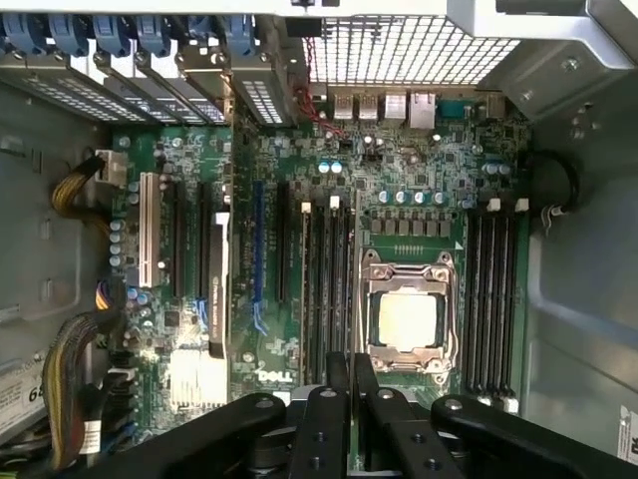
Prompt: How far from the camera would you say the spot at <272, 129> is? A rough figure will do.
Response: 0.30 m

Prompt: Tell me how far into the scene the spot at <332, 453> sits, measured from the camera. A rough figure will do.
Response: 0.08 m

Prompt: Is the spot at <238, 208> or is the spot at <300, 147> the farther one from the camera?
Response: the spot at <300, 147>

Prompt: What depth does the camera see the spot at <303, 311> at? A rough figure will do.
Response: 0.30 m

Prompt: Who is nearer to the camera, the spot at <499, 229> or the spot at <268, 34>?
Response: the spot at <268, 34>

